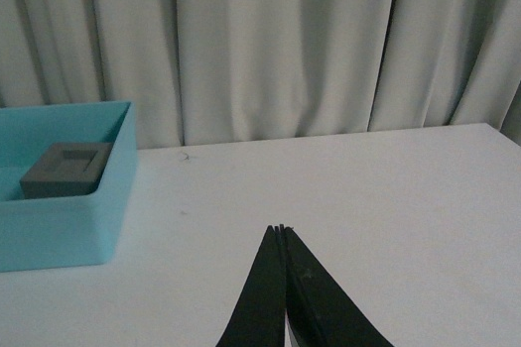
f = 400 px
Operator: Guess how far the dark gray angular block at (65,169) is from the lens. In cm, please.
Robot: 48.3 centimetres.
